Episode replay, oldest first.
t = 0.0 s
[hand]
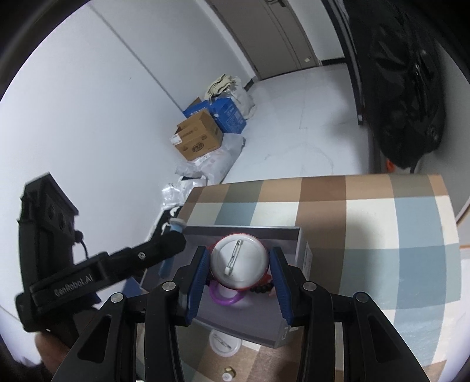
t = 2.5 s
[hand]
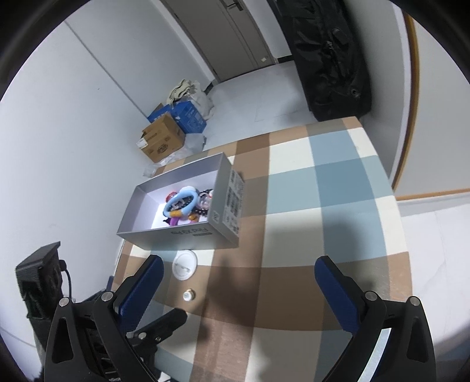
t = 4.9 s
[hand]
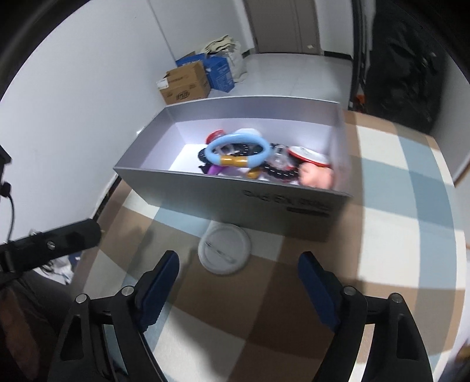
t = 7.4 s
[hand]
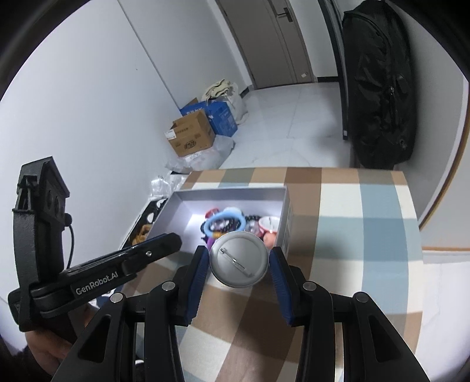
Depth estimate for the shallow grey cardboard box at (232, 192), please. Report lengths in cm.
23.7 centimetres

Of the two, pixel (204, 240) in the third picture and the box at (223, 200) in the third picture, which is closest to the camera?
the box at (223, 200) in the third picture

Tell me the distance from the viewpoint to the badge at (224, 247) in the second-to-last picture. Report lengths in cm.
13.8 centimetres

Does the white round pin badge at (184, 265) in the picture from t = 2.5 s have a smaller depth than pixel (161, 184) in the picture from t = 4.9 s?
nope

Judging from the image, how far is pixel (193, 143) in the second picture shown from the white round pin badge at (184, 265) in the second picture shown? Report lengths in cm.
105.9 centimetres

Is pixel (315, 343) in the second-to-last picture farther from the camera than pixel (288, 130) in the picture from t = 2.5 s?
nope

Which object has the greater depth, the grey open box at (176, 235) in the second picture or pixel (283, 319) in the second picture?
the grey open box at (176, 235) in the second picture

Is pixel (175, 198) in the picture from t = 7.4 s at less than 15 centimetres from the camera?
nope

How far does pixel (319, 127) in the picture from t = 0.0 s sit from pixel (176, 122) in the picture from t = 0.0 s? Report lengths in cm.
94.1 centimetres

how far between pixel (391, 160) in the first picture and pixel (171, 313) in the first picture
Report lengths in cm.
48.1 centimetres

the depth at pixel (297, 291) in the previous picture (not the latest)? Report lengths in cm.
11.0 centimetres

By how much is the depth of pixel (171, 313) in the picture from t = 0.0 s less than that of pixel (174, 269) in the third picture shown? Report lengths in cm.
3.8 centimetres

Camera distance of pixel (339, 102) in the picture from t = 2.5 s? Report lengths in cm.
31.7 centimetres

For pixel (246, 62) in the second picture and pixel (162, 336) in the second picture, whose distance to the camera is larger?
pixel (246, 62) in the second picture

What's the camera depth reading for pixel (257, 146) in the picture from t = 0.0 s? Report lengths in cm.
110.2 centimetres

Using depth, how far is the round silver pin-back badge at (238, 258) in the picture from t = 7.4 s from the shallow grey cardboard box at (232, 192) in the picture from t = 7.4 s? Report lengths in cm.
12.8 centimetres

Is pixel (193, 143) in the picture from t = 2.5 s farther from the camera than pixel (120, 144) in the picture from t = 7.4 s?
yep

